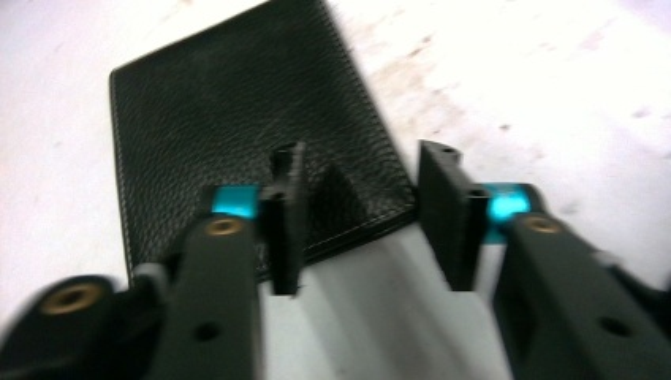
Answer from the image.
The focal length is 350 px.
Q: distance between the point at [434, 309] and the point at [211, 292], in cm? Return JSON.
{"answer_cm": 6.7}

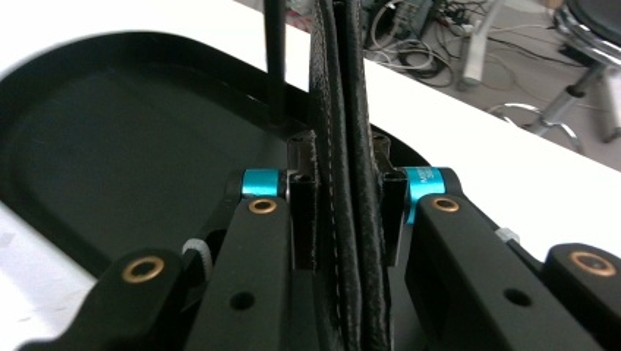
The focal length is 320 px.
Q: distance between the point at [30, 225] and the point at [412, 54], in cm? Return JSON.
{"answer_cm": 150.4}

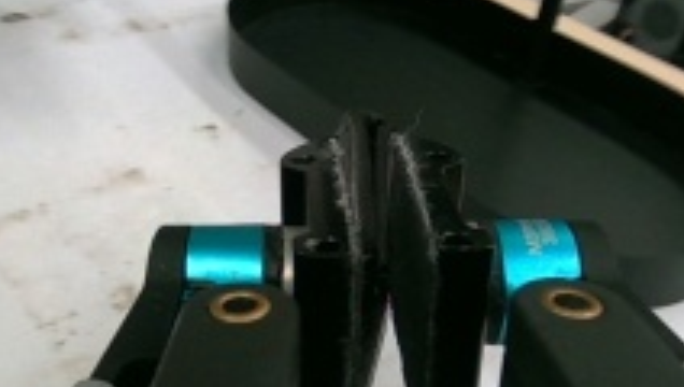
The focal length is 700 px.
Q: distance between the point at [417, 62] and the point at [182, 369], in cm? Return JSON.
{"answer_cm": 37.1}

